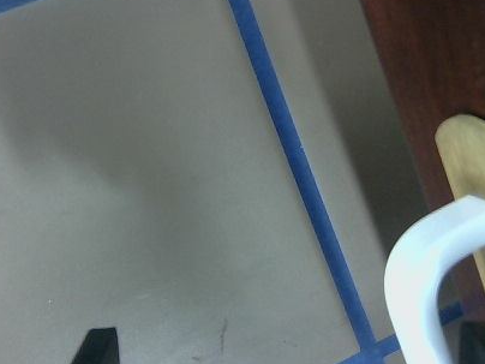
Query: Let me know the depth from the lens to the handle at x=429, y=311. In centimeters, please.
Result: It's about 13.0 cm away.
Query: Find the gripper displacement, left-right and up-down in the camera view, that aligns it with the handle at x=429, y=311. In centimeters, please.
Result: The move is 3.2 cm right and 2.0 cm up.
